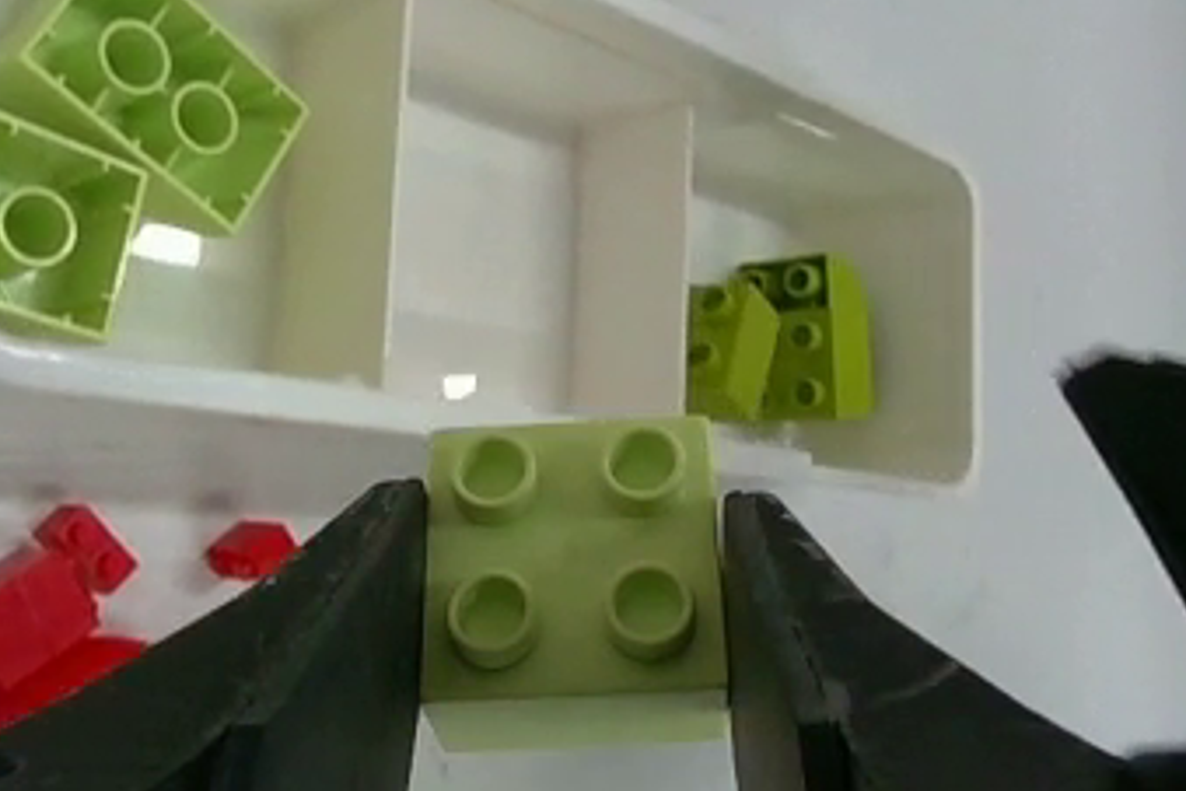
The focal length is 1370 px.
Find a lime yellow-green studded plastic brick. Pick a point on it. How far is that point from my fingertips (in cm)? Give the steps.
Where the fingertips would meet: pixel (597, 518), depth ≈ 14.9 cm
Lime yellow-green studded plastic brick: pixel (568, 533), depth ≈ 14.6 cm
Ahead = object depth - fingertip depth = 14.6 - 14.9 = -0.3 cm
Right of the fingertips ≈ -0.3 cm
Down from the fingertips ≈ 0.1 cm
Distance = √(ahead² + right² + down²) = √((-0.3)² + (-0.3)² + 0.1²) = 0.4 cm
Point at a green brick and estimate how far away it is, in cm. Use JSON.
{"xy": [50, 218], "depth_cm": 22.7}
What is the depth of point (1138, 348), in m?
0.637
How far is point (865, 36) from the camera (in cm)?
47.1
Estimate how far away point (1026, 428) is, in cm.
54.3
